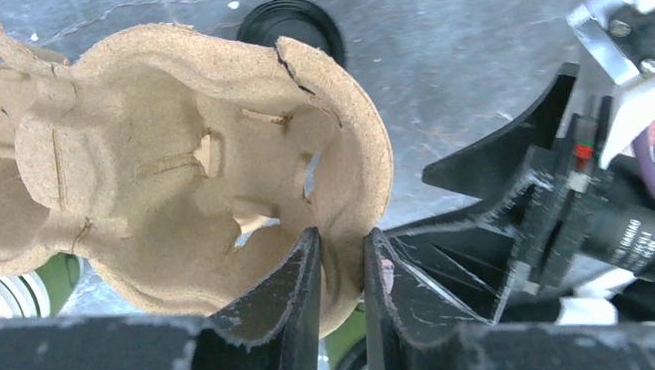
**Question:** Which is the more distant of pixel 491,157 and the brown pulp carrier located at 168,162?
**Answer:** pixel 491,157

